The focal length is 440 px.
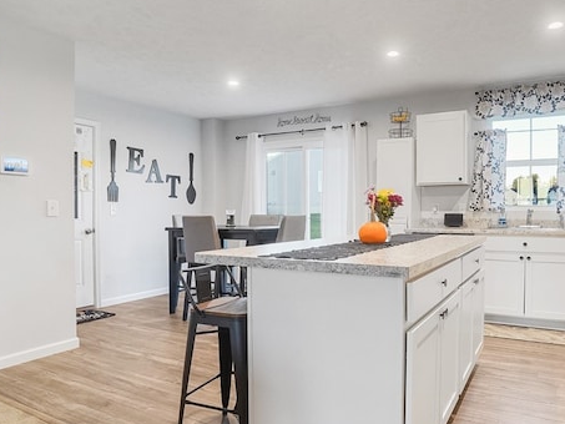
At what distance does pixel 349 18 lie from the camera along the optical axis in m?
3.07

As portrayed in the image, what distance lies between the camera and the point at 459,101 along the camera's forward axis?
16.0 ft

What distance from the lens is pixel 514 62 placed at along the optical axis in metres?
3.87

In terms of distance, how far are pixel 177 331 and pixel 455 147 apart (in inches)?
133

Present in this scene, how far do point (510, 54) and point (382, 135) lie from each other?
1980 millimetres

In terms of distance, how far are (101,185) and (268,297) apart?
429 cm

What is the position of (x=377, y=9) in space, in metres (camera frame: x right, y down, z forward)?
(0.64, -1.37, 2.92)

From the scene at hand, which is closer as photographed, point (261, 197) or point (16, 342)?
point (16, 342)

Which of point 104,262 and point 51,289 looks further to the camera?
point 104,262

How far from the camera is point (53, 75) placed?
364 centimetres

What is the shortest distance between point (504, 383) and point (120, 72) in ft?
14.2

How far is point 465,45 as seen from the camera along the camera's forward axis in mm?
3483

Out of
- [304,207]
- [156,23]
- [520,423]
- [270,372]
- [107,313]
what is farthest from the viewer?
[304,207]

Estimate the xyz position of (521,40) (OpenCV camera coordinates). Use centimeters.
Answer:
(191, -137, 333)

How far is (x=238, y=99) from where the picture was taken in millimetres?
5554

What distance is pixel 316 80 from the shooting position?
4.66 metres

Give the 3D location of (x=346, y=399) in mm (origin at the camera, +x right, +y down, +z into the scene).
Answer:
(237, 691, 1619)

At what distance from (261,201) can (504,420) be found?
15.6ft

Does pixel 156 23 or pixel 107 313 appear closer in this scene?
pixel 156 23

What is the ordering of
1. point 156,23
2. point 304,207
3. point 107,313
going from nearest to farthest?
point 156,23, point 107,313, point 304,207

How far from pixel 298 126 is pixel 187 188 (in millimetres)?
1888

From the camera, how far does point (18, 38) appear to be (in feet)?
11.2

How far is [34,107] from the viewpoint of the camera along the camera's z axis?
3.52 m
